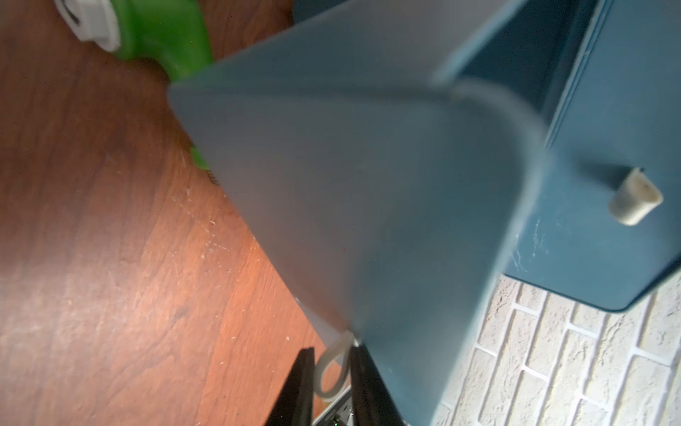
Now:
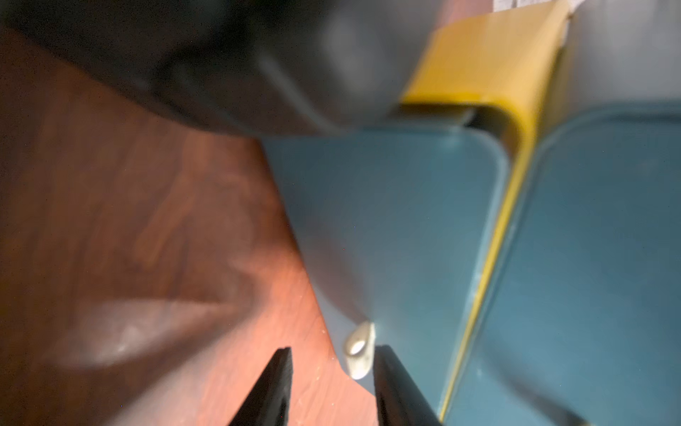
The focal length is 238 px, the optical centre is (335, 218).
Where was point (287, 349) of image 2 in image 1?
on the gripper
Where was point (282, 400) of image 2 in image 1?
on the gripper
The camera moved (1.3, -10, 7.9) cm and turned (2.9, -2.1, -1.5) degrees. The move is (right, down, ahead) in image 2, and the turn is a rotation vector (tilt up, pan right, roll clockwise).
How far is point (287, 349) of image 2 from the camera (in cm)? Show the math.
Match in image 1: it moves with the camera, so can't triangulate
Depth by eye ≈ 8.9 cm
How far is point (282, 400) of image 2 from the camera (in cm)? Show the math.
Match in image 1: it moves with the camera, so can't triangulate
Depth by eye ≈ 7.5 cm
